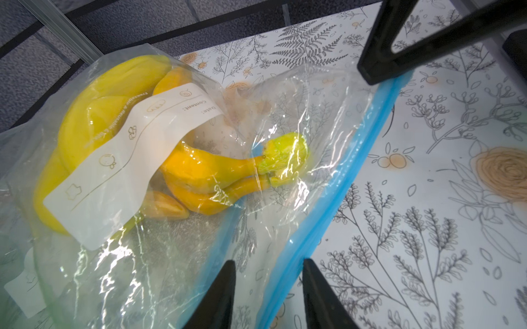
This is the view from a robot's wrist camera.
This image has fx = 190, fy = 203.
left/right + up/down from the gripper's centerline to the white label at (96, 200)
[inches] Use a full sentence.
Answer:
For a straight-on approach to the white label at (96, 200), shift the end effector 4.4 inches left and 0.5 inches up.
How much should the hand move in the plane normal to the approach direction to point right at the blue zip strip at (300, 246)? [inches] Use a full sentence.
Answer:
The sideways and vertical offset from the gripper's axis to the blue zip strip at (300, 246) is 1.0 inches right and 1.0 inches down.
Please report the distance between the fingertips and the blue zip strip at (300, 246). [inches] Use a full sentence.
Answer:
The gap between the jaw tips and the blue zip strip at (300, 246) is about 1.9 inches.
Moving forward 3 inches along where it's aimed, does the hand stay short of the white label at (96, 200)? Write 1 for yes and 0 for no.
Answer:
0
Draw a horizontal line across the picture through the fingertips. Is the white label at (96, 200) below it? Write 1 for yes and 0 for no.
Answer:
0.
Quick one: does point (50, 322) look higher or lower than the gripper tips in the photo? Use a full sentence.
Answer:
Point (50, 322) is lower in the photo.
